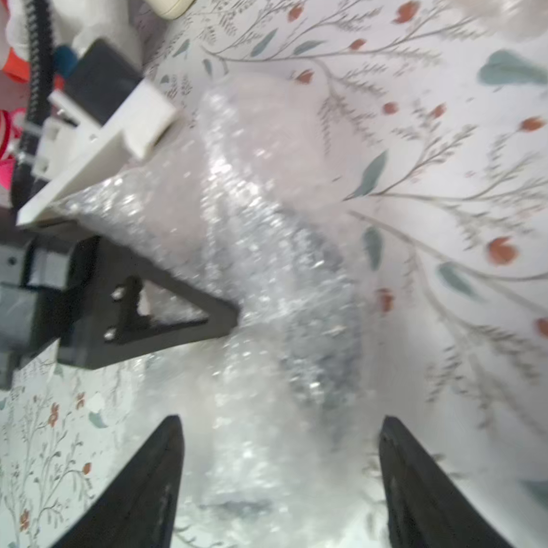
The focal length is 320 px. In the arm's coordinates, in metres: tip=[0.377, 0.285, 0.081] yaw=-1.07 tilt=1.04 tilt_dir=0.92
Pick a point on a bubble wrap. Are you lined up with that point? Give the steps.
Bubble wrap: at (228, 209)
Spot straight below the gripper: (366, 431)
Gap right in the picture ~ -0.040 m
Gap up in the picture ~ 0.093 m
Picture right, in the arm's axes = (cos(yaw), sin(yaw)) = (cos(-1.07), sin(-1.07)) = (0.480, -0.877)
Picture up, in the arm's axes = (-sin(yaw), cos(yaw)) = (0.877, 0.480)
Move = gap right * picture right + gap up * picture up = -0.040 * (0.480, -0.877) + 0.093 * (0.877, 0.480) = (0.062, 0.080) m
New position = tip + move = (0.377, 0.285) + (0.062, 0.080) = (0.439, 0.365) m
Distance to move = sqrt(0.062**2 + 0.080**2) = 0.101 m
Lined up (within 0.02 m)? 0.101 >= 0.02, so no
